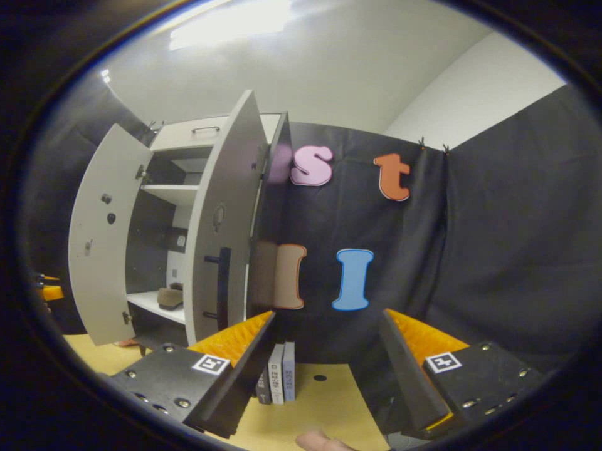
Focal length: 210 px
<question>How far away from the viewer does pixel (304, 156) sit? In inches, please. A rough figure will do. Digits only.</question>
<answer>35</answer>
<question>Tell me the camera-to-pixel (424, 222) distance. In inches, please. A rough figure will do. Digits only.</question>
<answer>32</answer>
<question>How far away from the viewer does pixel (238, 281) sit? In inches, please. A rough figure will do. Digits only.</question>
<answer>17</answer>
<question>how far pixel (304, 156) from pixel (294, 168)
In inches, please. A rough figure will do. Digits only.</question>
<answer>3</answer>
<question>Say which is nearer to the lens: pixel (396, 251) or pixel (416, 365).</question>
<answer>pixel (416, 365)</answer>
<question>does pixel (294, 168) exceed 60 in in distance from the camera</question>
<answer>No</answer>
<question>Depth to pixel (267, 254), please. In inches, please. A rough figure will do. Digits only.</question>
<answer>24</answer>
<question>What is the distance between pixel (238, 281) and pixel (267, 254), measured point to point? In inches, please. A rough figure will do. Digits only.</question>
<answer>8</answer>
